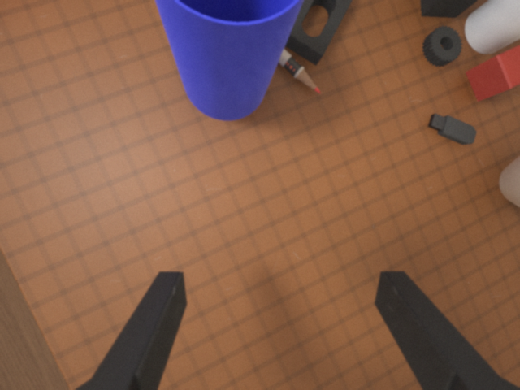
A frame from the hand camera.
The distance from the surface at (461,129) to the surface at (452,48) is 7.3 centimeters.
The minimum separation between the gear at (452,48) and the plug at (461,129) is 4.6 centimeters.
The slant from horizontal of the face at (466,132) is 0°.
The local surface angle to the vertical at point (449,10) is 0°.
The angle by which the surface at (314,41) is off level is 0°.
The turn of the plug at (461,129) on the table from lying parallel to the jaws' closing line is 19°.
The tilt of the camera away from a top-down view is 9°.
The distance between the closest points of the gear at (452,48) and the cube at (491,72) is 1.8 centimeters.
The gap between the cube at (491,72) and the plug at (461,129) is 2.8 centimeters.
